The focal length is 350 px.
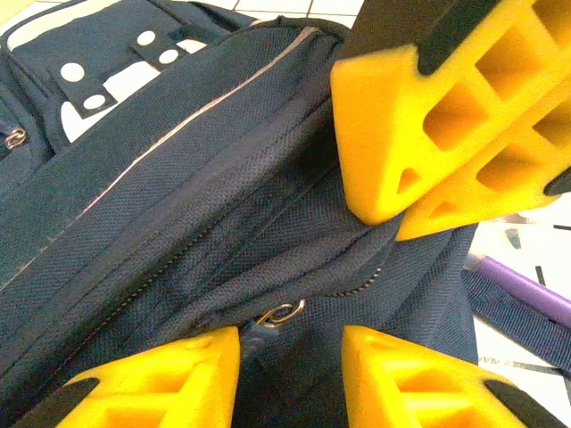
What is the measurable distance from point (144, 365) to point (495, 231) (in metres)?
0.24

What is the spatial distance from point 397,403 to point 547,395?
182mm

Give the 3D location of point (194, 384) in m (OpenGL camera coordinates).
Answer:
(-0.016, -0.030, -0.063)

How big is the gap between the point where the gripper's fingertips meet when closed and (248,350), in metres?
0.01

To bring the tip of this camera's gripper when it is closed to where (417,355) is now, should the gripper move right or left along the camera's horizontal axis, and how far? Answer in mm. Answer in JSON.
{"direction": "right", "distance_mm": 27}

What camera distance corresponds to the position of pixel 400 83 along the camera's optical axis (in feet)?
0.20

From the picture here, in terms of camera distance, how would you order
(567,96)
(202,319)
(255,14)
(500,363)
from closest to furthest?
(567,96) → (202,319) → (500,363) → (255,14)

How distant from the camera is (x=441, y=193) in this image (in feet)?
0.26

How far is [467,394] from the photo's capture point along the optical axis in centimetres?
6.0

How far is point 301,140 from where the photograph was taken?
0.10m

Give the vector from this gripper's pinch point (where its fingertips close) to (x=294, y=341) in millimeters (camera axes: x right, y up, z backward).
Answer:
(2, -4, -14)

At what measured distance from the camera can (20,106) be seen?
0.810 ft

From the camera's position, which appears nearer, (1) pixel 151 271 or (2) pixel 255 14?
(1) pixel 151 271

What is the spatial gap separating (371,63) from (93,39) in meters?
0.29

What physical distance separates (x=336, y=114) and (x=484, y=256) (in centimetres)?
19.5

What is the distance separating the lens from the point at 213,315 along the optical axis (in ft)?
0.29

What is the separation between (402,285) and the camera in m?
0.11

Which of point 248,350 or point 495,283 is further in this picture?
point 495,283

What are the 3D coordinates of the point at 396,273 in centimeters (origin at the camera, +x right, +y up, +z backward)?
(3.5, -1.8, -10.9)

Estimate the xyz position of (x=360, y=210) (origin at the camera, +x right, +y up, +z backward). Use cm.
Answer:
(1.8, 0.1, -8.4)

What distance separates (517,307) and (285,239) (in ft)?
0.60

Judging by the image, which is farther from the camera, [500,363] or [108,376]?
[500,363]

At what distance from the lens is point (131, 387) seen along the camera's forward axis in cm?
6.3

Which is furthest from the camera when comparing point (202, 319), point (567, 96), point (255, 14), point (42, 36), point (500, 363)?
point (255, 14)

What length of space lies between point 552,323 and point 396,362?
0.19 m

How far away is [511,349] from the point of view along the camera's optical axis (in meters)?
0.20

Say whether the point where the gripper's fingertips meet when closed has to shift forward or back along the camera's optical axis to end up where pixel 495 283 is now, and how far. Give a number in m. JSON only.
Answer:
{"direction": "forward", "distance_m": 0.123}
